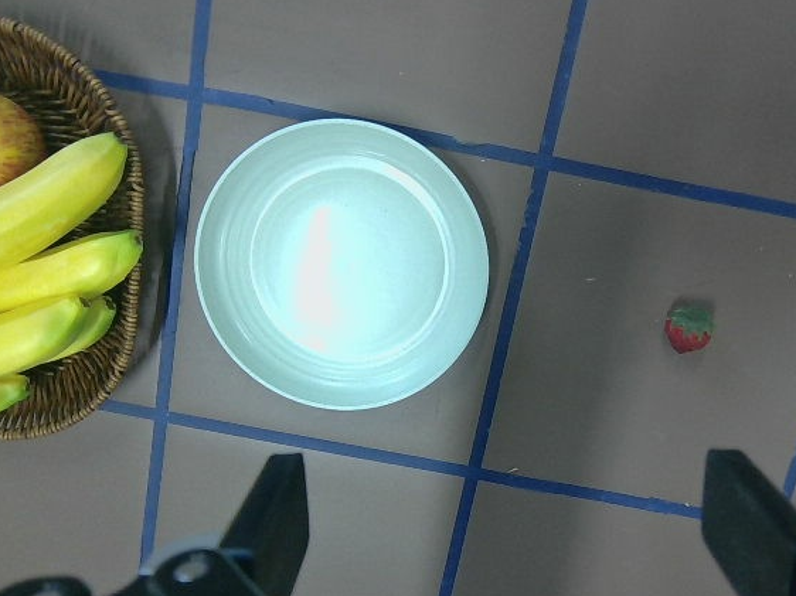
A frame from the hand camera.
The plate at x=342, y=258: lateral and vertical shift needed to align the TCP in centimetres? No need to be exact. Move the gripper 10 cm to the left and 1 cm up.
The wicker basket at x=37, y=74: lateral and vertical shift needed to align the TCP in centimetres? No need to be exact. Move the gripper 29 cm to the left and 13 cm up.
The apple: lateral and vertical shift needed to align the TCP in centimetres? No need to be exact. Move the gripper 28 cm to the left and 8 cm up.
